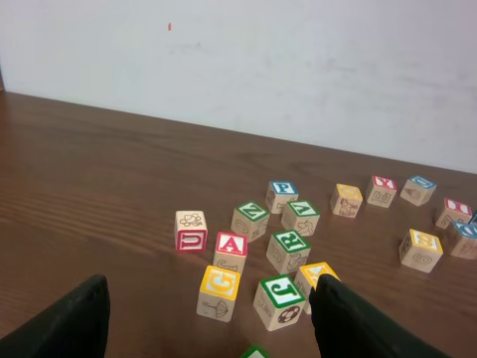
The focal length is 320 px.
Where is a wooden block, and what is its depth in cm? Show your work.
Position in the image: (419, 249)
Endpoints: (415, 267), (426, 233)
Size in pixels = √((426 − 415)² + (267 − 233)²) = 36 px
Real size ≈ 3.9 cm
Distance = focal length × real size / size in pixels = 320 × 3.9 / 36 = 34.7 cm
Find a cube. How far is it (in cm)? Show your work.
Position in the image: (300, 217)
Endpoints: (283, 210), (316, 222)
Size in pixels = √((316 − 283)² + (222 − 210)²) = 35 px
Real size ≈ 3.9 cm
Distance = focal length × real size / size in pixels = 320 × 3.9 / 35 = 35.7 cm
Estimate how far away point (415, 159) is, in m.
0.585
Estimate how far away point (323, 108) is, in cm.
57.1
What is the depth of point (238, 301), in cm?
29.0
